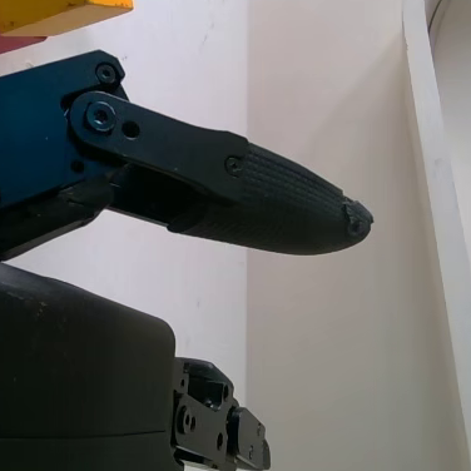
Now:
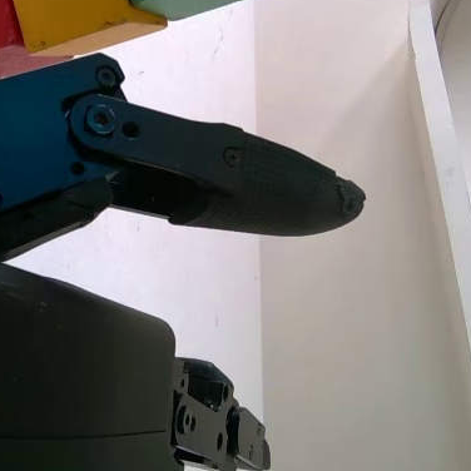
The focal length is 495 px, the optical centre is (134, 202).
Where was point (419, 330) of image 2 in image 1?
[402, 316]
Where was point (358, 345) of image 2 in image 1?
[343, 330]
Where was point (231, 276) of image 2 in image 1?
[216, 260]
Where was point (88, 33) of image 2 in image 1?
[53, 14]
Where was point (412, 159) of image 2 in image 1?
[402, 149]
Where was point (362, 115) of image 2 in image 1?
[354, 106]
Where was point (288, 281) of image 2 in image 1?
[276, 267]
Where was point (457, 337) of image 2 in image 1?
[439, 324]
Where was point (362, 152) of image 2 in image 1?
[353, 141]
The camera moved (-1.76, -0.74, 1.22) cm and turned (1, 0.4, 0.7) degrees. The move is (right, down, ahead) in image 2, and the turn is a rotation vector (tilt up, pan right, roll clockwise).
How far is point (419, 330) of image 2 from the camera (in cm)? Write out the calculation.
In image 1: (402, 316)
Lens distortion: small
Corrected for the turn = (402, 316) rotated by (-1, -0.4, -0.7) degrees = (400, 321)
Disparity in x = 400 - 419 = -19 px
Pixels from centre = 400 - 134 = 266 px
Depth = (focal length · move right - pixels from centre · move ahead) / disparity = (495 · (-1.76) - 266 · 1.22) / (-19) = (-871.2 - 324.52) / (-19) = -1195.72 / (-19) = 62.9 cm
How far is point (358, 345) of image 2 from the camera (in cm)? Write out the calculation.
In image 1: (343, 330)
Lens distortion: small
Corrected for the turn = (343, 330) rotated by (-1, -0.4, -0.7) degrees = (341, 336)
Disparity in x = 341 - 358 = -17 px
Pixels from centre = 341 - 134 = 207 px
Depth = (focal length · move right - pixels from centre · move ahead) / disparity = (495 · (-1.76) - 207 · 1.22) / (-17) = (-871.2 - 252.54) / (-17) = -1123.74 / (-17) = 66.1 cm
